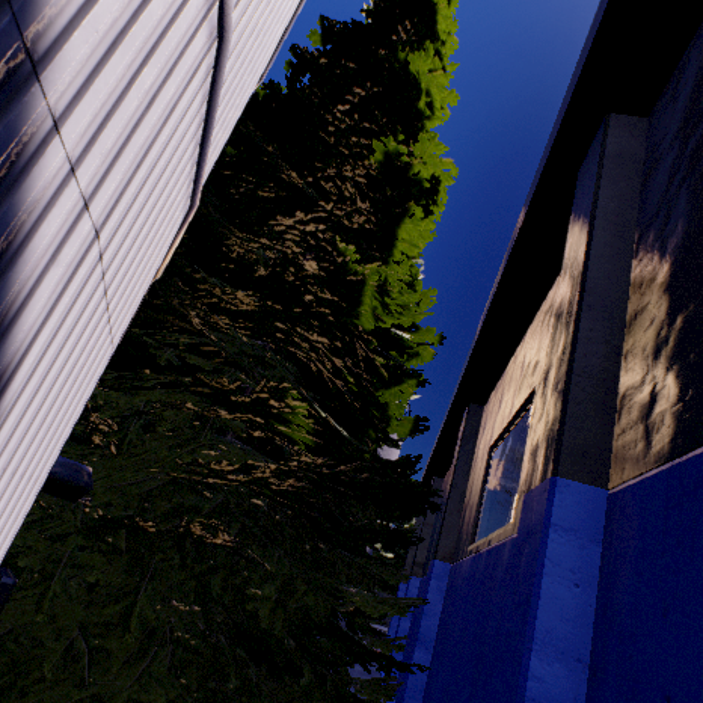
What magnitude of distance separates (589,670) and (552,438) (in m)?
2.04

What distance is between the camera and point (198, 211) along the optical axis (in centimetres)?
696

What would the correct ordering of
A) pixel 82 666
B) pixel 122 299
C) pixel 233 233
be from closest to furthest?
pixel 122 299 < pixel 82 666 < pixel 233 233

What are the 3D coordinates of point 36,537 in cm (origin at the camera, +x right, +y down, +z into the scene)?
(-374, 223, 542)

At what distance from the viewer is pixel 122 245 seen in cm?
245

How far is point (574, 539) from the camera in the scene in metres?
4.23

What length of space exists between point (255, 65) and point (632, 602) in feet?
16.6

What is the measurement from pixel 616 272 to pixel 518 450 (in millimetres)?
4703

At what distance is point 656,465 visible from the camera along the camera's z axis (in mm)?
3690

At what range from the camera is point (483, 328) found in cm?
1170

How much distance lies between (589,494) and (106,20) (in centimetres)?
472

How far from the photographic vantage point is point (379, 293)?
6.51 metres

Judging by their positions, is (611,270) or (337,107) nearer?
(611,270)

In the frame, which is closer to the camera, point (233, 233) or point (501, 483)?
point (233, 233)

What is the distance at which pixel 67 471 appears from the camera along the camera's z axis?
4.19m

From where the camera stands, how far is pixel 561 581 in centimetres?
407

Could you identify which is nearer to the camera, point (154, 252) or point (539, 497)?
point (154, 252)

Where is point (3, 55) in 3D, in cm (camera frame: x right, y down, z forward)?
(-85, -72, 124)

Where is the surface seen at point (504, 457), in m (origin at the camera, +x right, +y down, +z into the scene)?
(3.34, 2.37, 10.47)

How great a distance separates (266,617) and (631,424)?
12.7ft

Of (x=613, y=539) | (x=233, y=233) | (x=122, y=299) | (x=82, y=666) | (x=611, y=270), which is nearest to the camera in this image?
(x=122, y=299)

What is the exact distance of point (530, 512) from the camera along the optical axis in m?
4.88

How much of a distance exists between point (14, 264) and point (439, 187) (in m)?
8.40
